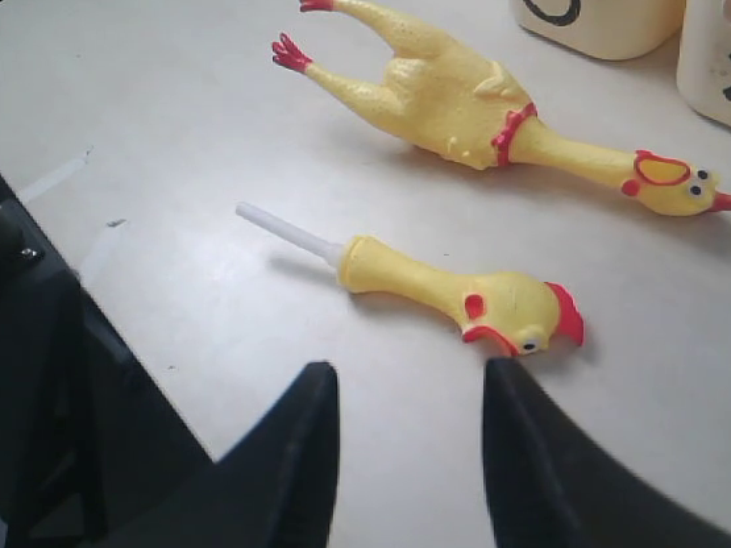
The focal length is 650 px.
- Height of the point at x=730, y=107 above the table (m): 0.024
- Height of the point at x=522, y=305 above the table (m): 0.032
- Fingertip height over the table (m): 0.268
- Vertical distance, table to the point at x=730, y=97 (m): 0.033
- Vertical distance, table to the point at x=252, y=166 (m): 0.000
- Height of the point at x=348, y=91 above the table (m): 0.060
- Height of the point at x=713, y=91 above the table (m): 0.033
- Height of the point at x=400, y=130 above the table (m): 0.035
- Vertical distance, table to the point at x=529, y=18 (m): 0.020
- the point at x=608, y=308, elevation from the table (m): 0.000
